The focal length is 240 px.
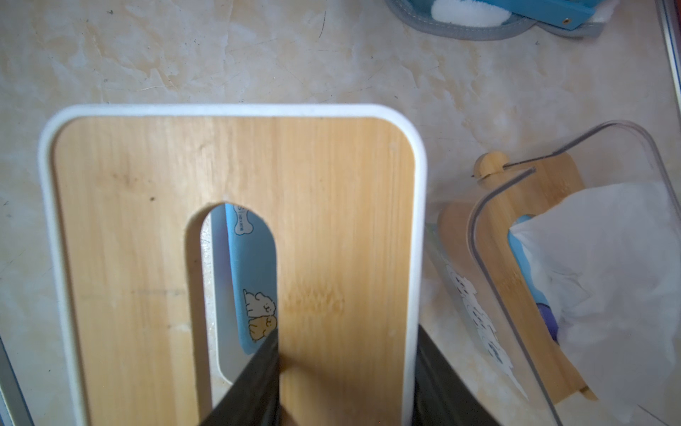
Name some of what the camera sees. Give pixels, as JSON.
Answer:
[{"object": "tissue paper", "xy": [254, 280]}]

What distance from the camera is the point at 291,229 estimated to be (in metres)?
0.08

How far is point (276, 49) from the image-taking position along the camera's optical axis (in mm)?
226

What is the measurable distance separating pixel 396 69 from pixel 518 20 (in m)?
0.13

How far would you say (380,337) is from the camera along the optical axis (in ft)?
0.26

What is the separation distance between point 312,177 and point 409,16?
9.28 inches

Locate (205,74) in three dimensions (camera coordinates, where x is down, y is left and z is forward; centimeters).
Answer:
(-11.8, 12.9, 22.3)

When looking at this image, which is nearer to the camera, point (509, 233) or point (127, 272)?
point (127, 272)

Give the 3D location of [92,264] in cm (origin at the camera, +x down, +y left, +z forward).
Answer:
(1.8, 8.6, 8.1)

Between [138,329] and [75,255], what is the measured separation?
3.1cm

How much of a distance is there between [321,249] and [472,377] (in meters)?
0.27

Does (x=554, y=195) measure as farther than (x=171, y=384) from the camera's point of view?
Yes

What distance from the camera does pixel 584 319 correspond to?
172 millimetres

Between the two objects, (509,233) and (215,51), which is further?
(215,51)

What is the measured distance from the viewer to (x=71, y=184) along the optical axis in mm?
78

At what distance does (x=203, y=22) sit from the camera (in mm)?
222

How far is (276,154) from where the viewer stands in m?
0.07

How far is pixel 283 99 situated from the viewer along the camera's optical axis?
22.8cm
